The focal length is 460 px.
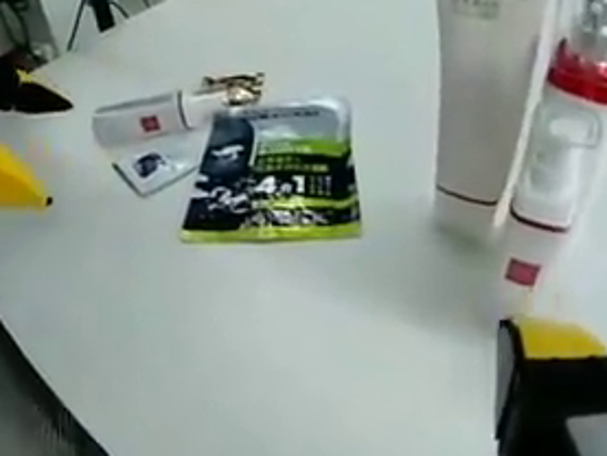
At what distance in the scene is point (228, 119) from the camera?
0.39 m

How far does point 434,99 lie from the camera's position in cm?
37.9

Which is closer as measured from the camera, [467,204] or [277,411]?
[277,411]

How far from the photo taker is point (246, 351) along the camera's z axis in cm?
23.8

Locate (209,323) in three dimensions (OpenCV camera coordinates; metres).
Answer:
(-0.051, 0.055, 0.251)

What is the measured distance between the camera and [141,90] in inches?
17.67

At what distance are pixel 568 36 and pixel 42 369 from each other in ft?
1.03

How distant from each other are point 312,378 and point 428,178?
162mm

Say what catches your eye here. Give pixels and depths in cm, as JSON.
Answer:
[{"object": "white tube", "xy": [483, 73], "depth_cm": 19.7}, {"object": "bottle", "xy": [566, 139], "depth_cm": 14.7}]

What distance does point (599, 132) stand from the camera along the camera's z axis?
164 mm

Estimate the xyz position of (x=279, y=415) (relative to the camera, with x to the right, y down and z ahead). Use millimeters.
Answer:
(-9, 92, 212)

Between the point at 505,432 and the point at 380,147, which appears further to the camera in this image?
the point at 380,147

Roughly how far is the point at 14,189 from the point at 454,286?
9.09 inches

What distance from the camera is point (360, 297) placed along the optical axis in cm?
25.6

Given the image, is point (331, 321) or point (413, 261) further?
point (413, 261)

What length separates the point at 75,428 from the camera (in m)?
0.21

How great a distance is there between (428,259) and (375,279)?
0.03 meters

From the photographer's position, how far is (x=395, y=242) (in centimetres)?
27.9
